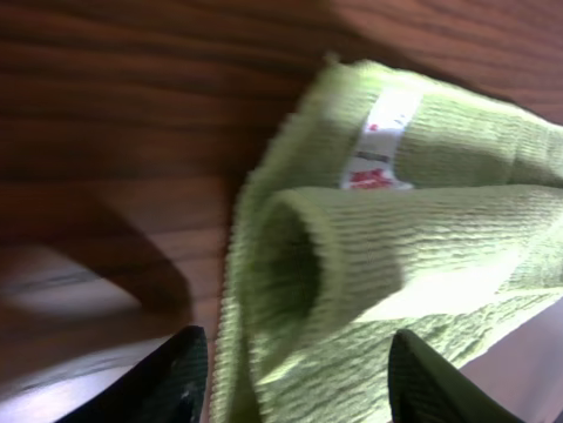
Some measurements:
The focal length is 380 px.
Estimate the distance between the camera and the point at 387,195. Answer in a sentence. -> In camera coordinates, the point at 387,195 has a depth of 4 inches.
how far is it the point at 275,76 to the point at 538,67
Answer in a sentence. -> The real-world distance between the point at 275,76 and the point at 538,67 is approximately 6 inches.
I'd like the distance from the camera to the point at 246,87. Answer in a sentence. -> The point at 246,87 has a depth from the camera of 4 inches.
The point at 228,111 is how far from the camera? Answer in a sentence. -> In this image, the depth of the point at 228,111 is roughly 4 inches.
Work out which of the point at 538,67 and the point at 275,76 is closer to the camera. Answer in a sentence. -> Checking the point at 538,67 against the point at 275,76, the one with less depth is the point at 275,76.
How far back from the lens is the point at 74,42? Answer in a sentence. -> Measured from the camera, the point at 74,42 is 3 inches away.
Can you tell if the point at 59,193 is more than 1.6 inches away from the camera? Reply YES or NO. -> YES.
